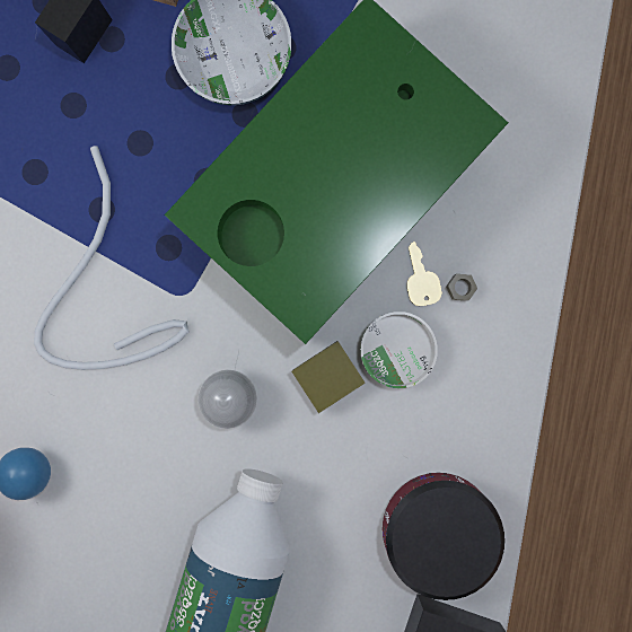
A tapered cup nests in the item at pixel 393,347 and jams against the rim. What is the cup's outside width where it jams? About 2.1 in.
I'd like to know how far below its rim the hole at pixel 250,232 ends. About 0.8 in.
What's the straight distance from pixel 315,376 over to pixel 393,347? About 2.6 in.
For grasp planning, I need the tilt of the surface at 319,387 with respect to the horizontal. About 0°.
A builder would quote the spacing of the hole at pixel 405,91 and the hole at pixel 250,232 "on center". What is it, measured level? About 5.4 in.
